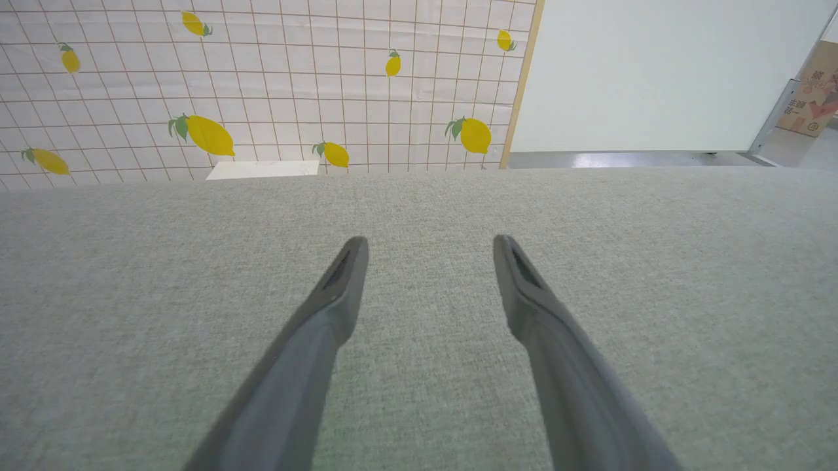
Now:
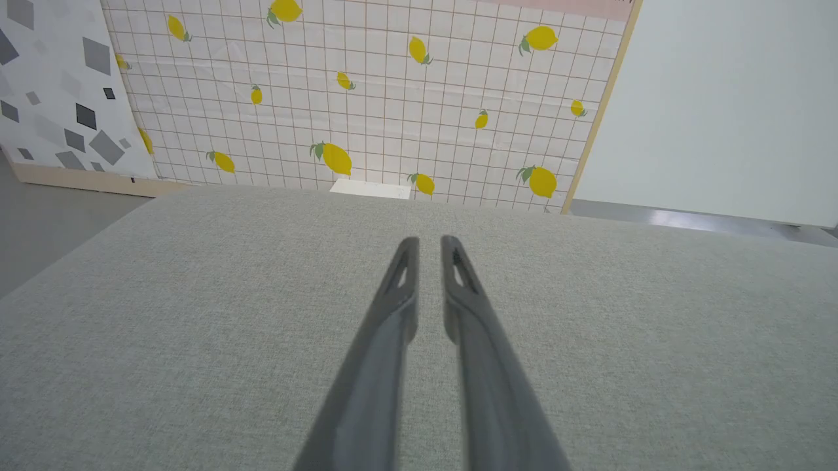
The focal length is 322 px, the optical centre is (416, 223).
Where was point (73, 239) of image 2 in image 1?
out of view
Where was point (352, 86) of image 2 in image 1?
[208, 31]
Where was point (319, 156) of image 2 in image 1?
[184, 134]
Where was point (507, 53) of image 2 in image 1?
out of view
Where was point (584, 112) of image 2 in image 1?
[513, 46]
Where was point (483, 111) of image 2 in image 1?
[393, 52]
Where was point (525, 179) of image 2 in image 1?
[455, 135]
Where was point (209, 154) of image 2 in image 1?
[26, 154]
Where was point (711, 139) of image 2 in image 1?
[639, 71]
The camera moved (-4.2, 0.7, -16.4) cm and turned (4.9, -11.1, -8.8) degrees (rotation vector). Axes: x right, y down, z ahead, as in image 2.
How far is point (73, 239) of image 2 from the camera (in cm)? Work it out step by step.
Same point in image 1: out of view, so can't triangulate
Estimated depth ≈ 86.9 cm
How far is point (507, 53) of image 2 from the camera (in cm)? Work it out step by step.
Same point in image 1: out of view, so can't triangulate
Estimated depth ≈ 76.3 cm
